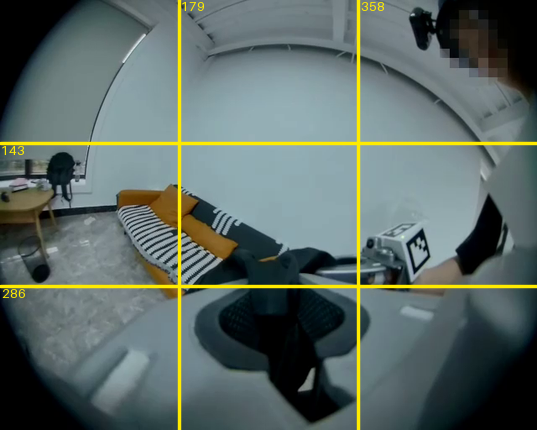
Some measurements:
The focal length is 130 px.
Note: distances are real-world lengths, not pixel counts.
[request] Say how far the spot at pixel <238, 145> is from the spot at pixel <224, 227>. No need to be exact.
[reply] approximately 768 millimeters
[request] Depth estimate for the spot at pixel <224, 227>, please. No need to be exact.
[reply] approximately 1092 millimeters
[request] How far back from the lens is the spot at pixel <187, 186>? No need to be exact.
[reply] approximately 1304 millimeters
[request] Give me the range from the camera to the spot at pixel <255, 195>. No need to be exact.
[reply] approximately 1072 millimeters
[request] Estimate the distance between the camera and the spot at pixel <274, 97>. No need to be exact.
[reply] approximately 943 millimeters
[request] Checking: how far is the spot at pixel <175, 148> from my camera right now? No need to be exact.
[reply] approximately 1340 millimeters
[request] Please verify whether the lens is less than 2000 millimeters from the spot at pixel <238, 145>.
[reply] yep
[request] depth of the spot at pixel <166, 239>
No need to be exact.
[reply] approximately 836 millimeters
